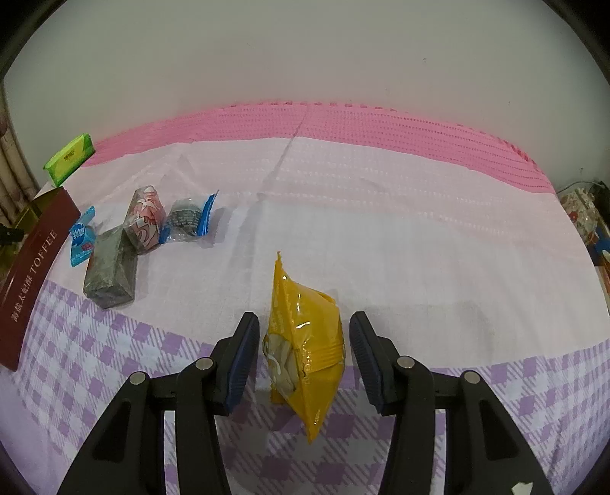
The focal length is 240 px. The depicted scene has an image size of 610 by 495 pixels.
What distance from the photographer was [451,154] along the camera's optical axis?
0.25m

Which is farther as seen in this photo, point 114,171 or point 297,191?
point 114,171

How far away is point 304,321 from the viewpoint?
8.7cm

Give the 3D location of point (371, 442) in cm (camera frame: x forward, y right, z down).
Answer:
(8.5, 3.3, 8.8)

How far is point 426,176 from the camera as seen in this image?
213mm

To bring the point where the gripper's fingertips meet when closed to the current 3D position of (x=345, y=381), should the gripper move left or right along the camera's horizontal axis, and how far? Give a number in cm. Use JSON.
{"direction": "right", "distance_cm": 2.0}

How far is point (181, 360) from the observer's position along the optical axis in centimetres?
11.1

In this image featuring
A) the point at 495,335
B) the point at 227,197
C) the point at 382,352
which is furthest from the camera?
the point at 227,197

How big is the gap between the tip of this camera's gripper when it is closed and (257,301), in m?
0.03

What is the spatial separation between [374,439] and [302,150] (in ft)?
0.86

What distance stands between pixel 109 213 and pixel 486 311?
1.179ft

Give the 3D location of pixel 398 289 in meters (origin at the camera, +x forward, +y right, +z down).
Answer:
(0.135, 0.058, 0.018)

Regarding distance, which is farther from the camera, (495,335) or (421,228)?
(421,228)

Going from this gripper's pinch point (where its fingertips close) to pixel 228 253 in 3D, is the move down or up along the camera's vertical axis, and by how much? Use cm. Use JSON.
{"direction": "up", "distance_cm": 4.1}

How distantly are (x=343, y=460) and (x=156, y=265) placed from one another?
0.17 m

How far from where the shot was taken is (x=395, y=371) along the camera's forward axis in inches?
2.79

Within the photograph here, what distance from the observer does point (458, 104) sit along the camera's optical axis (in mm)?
280

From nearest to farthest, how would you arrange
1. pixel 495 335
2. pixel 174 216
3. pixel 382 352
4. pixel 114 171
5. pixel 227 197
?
pixel 382 352 → pixel 495 335 → pixel 174 216 → pixel 227 197 → pixel 114 171

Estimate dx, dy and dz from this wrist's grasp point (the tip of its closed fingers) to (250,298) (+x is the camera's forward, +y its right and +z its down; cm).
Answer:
(0.6, -3.2, -1.4)

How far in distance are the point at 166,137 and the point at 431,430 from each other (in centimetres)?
44.4

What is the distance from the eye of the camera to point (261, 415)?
0.10m

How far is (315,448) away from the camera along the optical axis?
0.277 feet

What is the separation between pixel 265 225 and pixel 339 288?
0.239 feet

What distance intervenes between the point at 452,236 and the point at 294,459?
185mm

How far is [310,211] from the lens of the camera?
17.8 cm

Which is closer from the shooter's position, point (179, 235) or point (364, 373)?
point (364, 373)

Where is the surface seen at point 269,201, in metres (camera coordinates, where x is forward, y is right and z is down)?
(0.187, -0.028, -0.048)
